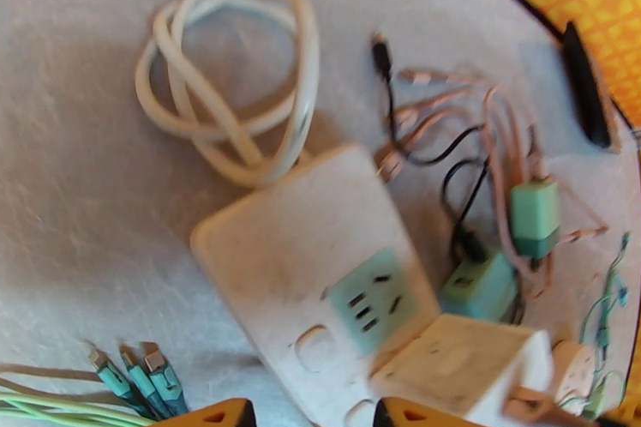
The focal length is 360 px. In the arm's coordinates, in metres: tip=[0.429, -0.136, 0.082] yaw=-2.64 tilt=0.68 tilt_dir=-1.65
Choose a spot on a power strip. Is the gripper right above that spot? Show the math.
Power strip: pixel (310, 261)
Spot straight below the gripper: (271, 366)
Gap right in the picture ≈ 0.014 m
Gap up in the picture ≈ 0.039 m
Picture right, in the arm's axes = (cos(yaw), sin(yaw)) = (cos(-2.64), sin(-2.64)) = (-0.877, -0.481)
Picture up, in the arm's axes = (-sin(yaw), cos(yaw)) = (0.481, -0.877)
Move = gap right × picture right + gap up × picture up = 0.014 × (-0.877, -0.481) + 0.039 × (0.481, -0.877) = (0.006, -0.041) m
Goal = tip + move = (0.429, -0.136) + (0.006, -0.041) = (0.435, -0.177) m
Distance to move = √(0.006² + (-0.041)²) = 0.041 m
Lined up (within 0.02 m)? 0.041 ≥ 0.02, so no
